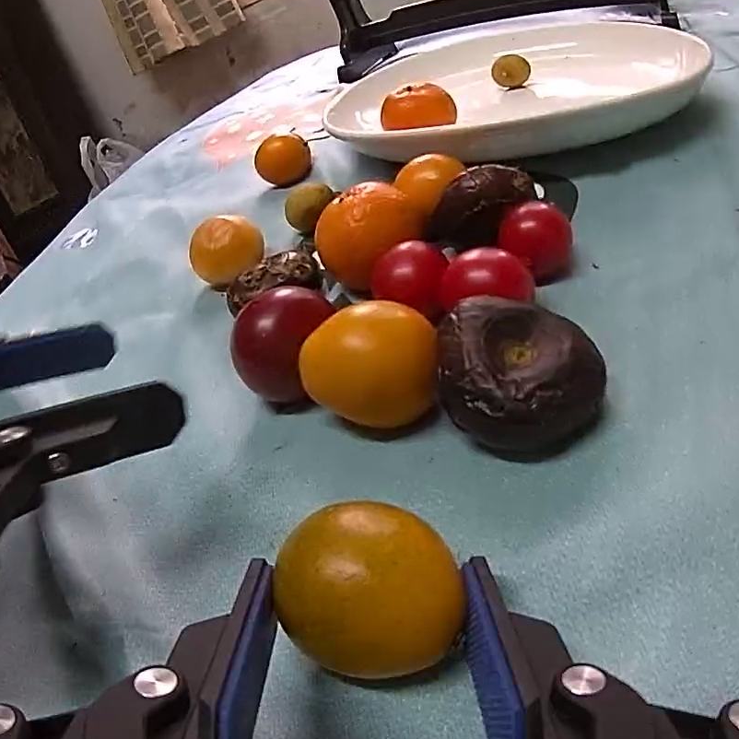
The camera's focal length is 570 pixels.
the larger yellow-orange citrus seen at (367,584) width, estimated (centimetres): 3.8
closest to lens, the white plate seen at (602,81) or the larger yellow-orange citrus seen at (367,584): larger yellow-orange citrus
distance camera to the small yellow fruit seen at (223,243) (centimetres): 26.5
